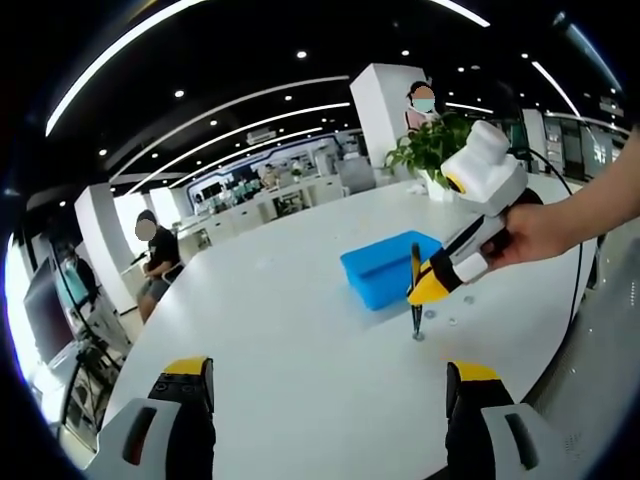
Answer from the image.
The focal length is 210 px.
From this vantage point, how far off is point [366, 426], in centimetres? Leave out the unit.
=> 16.1
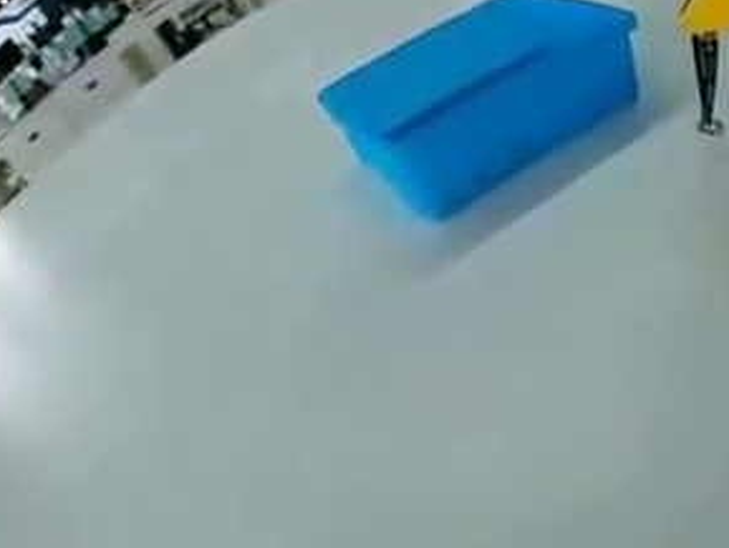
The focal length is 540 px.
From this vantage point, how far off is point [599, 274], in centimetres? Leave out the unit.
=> 21.0
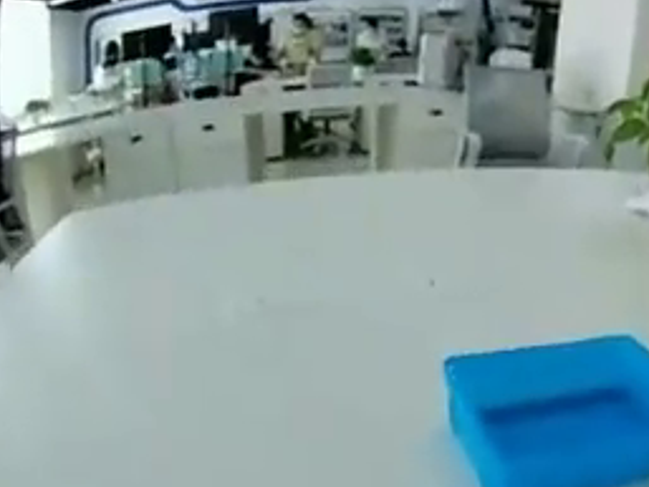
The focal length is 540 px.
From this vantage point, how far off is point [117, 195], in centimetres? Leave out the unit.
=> 257.3
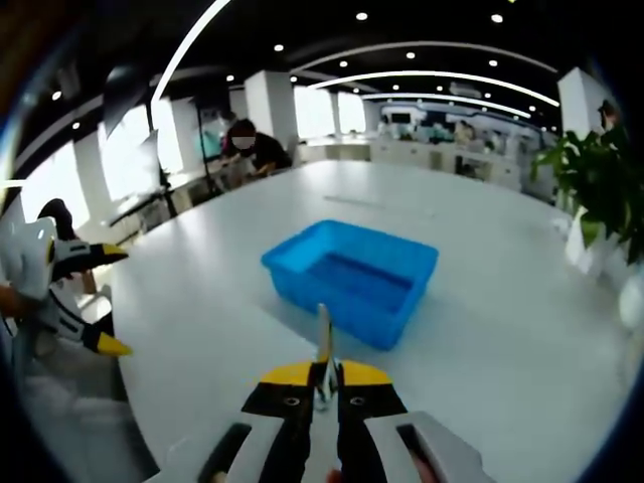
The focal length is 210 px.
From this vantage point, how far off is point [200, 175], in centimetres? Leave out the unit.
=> 182.2
